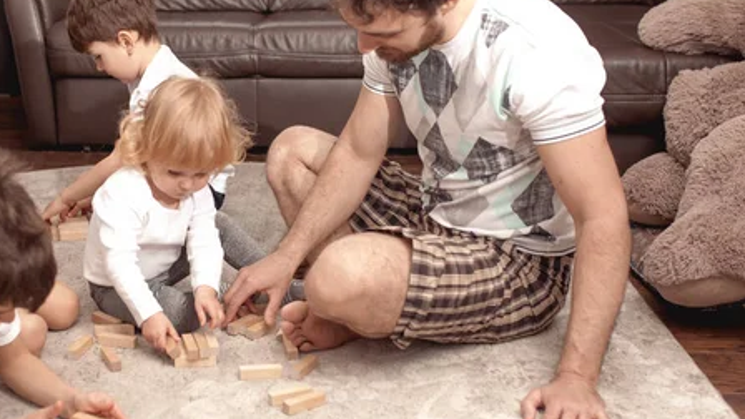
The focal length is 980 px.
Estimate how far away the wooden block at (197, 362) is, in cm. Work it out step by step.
Opposite edges: (173, 361), (216, 360)
True size ~ 8.8 cm
Size in pixels = sqrt((216 - 173)**2 + (361 - 360)**2) = 43 px
Distance = focal length * true size / size in pixels = 980 * 8.8 / 43 = 200.6 cm
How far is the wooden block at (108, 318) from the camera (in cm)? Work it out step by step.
Opposite edges: (91, 314), (122, 323)
True size ~ 7.0 cm
Size in pixels = sqrt((122 - 91)**2 + (323 - 314)**2) = 32 px
Distance = focal length * true size / size in pixels = 980 * 7.0 / 32 = 214.4 cm
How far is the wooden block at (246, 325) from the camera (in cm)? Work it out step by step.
Opposite edges: (225, 329), (263, 320)
True size ~ 8.5 cm
Size in pixels = sqrt((263 - 225)**2 + (329 - 320)**2) = 39 px
Distance = focal length * true size / size in pixels = 980 * 8.5 / 39 = 213.6 cm
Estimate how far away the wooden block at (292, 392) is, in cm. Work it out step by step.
Opposite edges: (269, 403), (307, 383)
True size ~ 8.1 cm
Size in pixels = sqrt((307 - 269)**2 + (403 - 383)**2) = 43 px
Distance = focal length * true size / size in pixels = 980 * 8.1 / 43 = 184.6 cm
